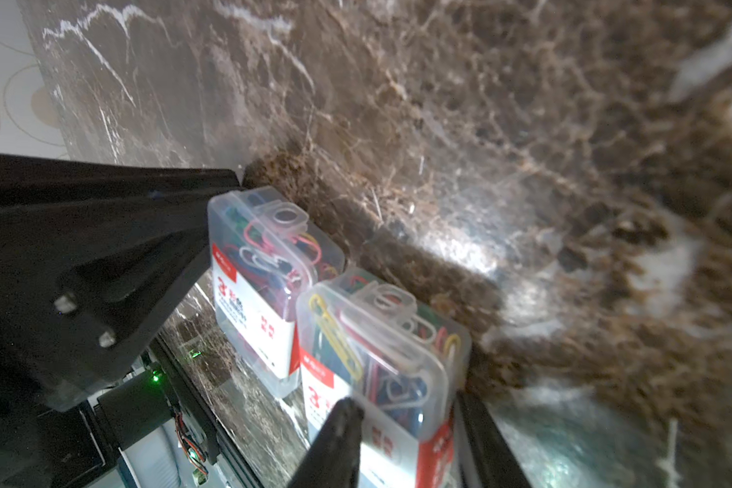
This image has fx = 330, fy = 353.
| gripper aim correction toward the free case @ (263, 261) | left by 4.9 cm and up by 2.7 cm |
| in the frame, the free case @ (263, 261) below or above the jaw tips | above |
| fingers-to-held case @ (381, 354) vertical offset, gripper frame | up by 2.0 cm |
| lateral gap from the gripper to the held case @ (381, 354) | left by 0.7 cm |
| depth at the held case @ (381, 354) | 8.7 cm |
